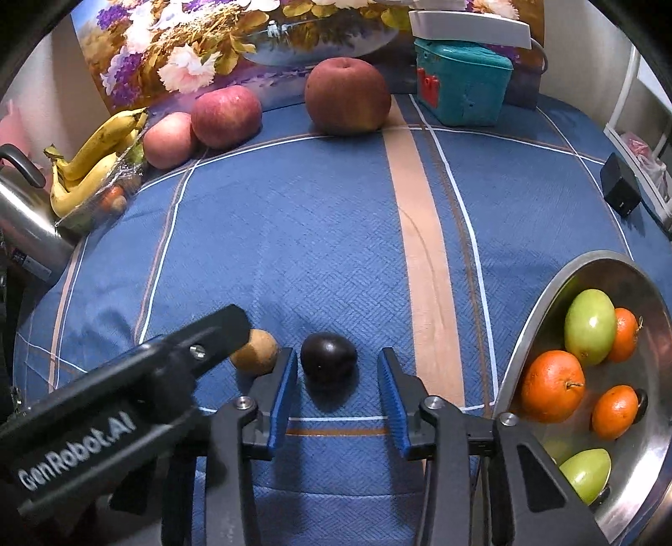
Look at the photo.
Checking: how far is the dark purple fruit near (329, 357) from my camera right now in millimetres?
approx. 114 mm

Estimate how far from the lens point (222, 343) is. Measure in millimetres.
approx. 87 mm

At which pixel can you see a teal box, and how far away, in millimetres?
(462, 84), 149 mm

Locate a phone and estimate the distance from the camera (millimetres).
no phone visible

